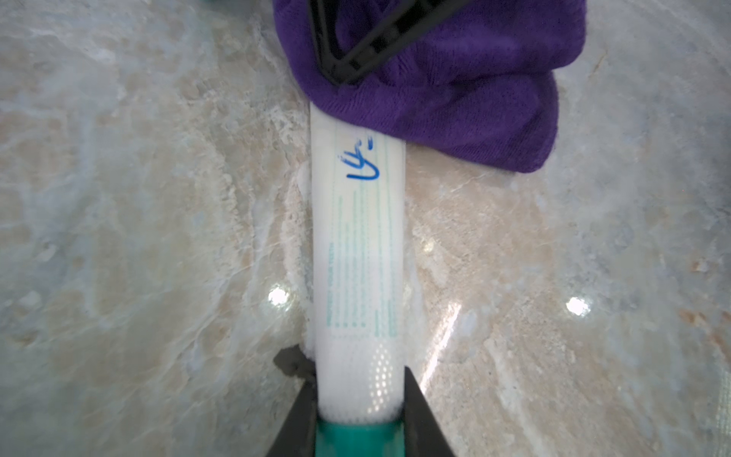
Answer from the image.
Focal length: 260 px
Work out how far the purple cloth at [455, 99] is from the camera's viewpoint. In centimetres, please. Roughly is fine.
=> About 12 cm.
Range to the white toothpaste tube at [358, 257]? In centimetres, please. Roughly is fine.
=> 9 cm.
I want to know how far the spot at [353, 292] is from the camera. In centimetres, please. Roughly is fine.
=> It's 9 cm away.
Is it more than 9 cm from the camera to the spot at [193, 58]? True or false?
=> true
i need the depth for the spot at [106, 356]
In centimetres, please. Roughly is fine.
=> The spot at [106, 356] sits about 9 cm away.
